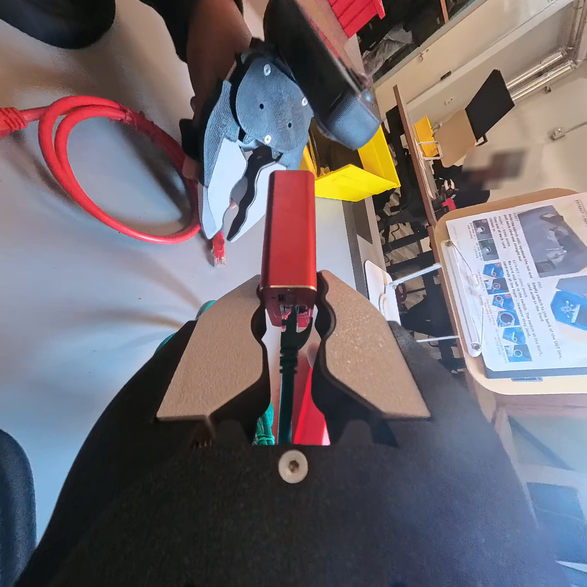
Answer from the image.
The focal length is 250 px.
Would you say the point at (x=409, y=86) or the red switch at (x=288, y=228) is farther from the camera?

the point at (x=409, y=86)

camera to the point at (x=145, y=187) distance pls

21.7 cm

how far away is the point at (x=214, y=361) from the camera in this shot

7.7 cm

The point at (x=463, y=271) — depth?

45.1 cm

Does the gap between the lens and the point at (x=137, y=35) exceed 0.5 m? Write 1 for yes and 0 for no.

0

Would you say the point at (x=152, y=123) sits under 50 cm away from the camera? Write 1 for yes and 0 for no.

1

